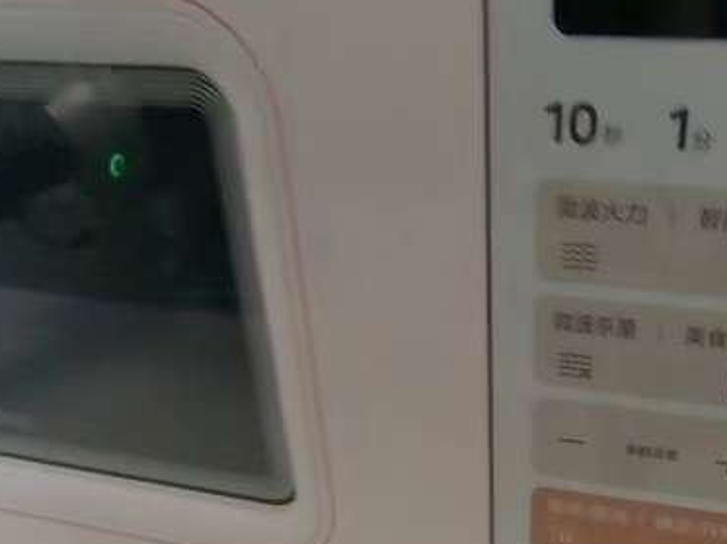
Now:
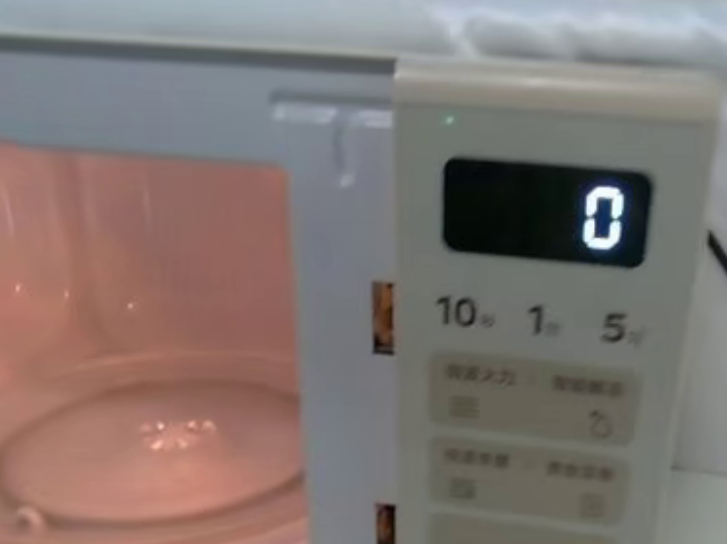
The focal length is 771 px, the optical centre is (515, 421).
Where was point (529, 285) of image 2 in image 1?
[670, 79]
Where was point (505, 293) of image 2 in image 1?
[638, 93]
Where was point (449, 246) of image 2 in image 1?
[561, 29]
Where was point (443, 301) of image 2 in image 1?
[553, 109]
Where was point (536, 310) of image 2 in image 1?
[680, 116]
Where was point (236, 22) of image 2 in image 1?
out of view
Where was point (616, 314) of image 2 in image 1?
out of view
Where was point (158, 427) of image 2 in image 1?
hidden
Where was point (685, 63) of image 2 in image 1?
out of view
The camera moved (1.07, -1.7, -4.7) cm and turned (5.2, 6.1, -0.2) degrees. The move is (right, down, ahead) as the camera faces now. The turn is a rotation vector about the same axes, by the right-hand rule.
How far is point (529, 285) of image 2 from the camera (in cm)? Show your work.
Same point in image 1: (670, 79)
Lens distortion: small
With the camera's turn undone = (670, 79) rotated by (-5.2, -6.1, 0.2) degrees = (583, 165)
Parallax in y = 165 - 285 = -120 px
Pixels from centre = 165 - 421 = -256 px
Depth = (focal length * move down - pixels from centre * move ahead) / parallax = (771 * (-1.7) - (-256) * (-4.7)) / (-120) = (-1310.7 - 1203.2) / (-120) = -2513.9 / (-120) = 20.9 cm
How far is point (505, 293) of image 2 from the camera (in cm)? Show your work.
Same point in image 1: (638, 93)
Lens distortion: small
With the camera's turn undone = (638, 93) rotated by (-5.2, -6.1, 0.2) degrees = (553, 176)
Parallax in y = 176 - 293 = -117 px
Pixels from centre = 176 - 421 = -245 px
Depth = (focal length * move down - pixels from centre * move ahead) / parallax = (771 * (-1.7) - (-245) * (-4.7)) / (-117) = (-1310.7 - 1151.5) / (-117) = -2462.2 / (-117) = 21.0 cm
